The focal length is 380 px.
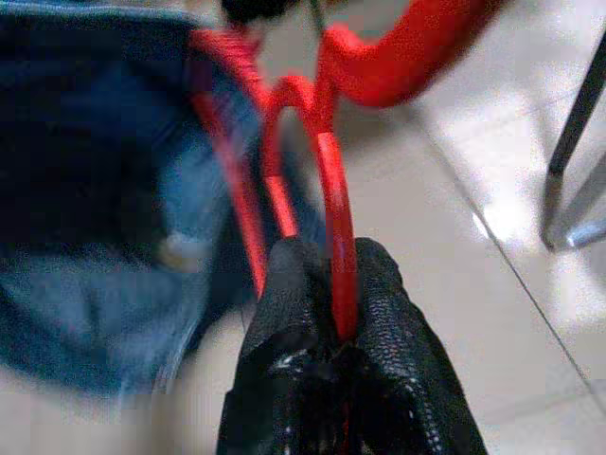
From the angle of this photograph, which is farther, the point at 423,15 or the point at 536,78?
the point at 536,78

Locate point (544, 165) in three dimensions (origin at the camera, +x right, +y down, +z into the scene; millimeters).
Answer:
(509, -128, 788)

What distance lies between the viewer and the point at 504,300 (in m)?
0.701

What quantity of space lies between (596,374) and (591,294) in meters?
0.136

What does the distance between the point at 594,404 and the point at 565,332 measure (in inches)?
4.37

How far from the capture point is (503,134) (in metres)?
0.851

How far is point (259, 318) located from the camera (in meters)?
0.066

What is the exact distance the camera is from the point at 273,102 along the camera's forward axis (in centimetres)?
9.7

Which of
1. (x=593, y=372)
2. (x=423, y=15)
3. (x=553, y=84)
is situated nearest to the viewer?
(x=423, y=15)

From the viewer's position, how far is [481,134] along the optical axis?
868mm

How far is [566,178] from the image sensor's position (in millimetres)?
763

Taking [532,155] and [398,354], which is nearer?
[398,354]

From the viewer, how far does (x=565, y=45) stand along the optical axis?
905mm

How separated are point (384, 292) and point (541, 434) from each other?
70.9 cm

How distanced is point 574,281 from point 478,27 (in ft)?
2.628

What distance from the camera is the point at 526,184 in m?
0.782

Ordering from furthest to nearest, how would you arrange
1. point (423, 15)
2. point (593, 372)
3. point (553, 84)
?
point (553, 84) → point (593, 372) → point (423, 15)

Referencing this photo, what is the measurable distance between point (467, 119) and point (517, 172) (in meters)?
0.182

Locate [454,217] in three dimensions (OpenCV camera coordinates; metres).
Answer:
(0.323, -0.018, 0.800)

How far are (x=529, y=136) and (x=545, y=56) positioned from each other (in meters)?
0.242

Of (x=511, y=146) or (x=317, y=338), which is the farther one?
(x=511, y=146)

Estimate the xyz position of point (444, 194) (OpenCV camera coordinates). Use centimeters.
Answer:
(31.2, -6.9, 82.8)

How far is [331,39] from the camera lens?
0.063 meters
